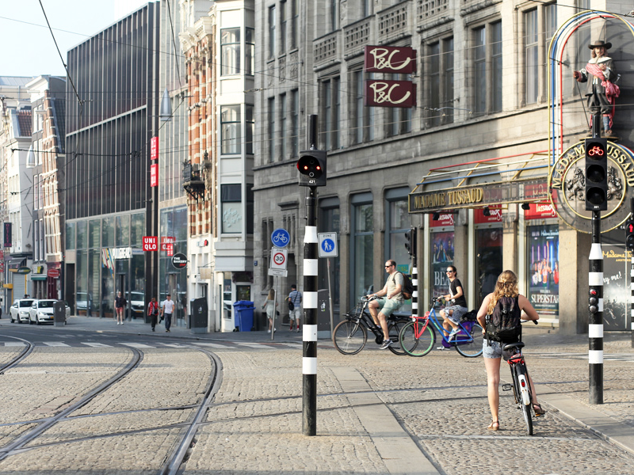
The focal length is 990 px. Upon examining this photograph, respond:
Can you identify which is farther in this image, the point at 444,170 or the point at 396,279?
the point at 444,170

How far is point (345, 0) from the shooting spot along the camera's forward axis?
3544 cm

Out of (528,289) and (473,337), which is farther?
(528,289)

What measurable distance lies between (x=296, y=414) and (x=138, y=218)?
53.0m

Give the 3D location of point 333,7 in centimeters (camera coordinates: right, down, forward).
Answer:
(60, -849, 3663)

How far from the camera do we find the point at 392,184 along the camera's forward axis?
1257 inches

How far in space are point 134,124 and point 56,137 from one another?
19.4 meters

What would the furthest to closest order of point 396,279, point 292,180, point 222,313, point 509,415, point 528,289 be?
1. point 222,313
2. point 292,180
3. point 528,289
4. point 396,279
5. point 509,415

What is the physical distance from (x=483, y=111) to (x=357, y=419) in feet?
62.8

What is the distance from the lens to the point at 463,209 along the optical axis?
28541 millimetres

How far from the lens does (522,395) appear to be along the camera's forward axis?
923 cm

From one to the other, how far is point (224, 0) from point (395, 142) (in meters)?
17.8

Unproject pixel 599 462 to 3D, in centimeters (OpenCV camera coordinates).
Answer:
(229, 183, 807)

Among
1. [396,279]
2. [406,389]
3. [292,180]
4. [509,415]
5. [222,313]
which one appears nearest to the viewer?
[509,415]

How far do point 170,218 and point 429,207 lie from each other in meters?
31.1

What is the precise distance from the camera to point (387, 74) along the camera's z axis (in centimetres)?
3226

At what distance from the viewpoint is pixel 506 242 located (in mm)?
26481

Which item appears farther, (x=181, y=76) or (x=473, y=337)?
(x=181, y=76)

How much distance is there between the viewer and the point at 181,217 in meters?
55.3

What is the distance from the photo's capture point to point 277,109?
4025cm

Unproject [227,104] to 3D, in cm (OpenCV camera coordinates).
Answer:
(-415, -622, 4624)

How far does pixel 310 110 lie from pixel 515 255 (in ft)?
44.1

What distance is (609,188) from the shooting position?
75.2ft
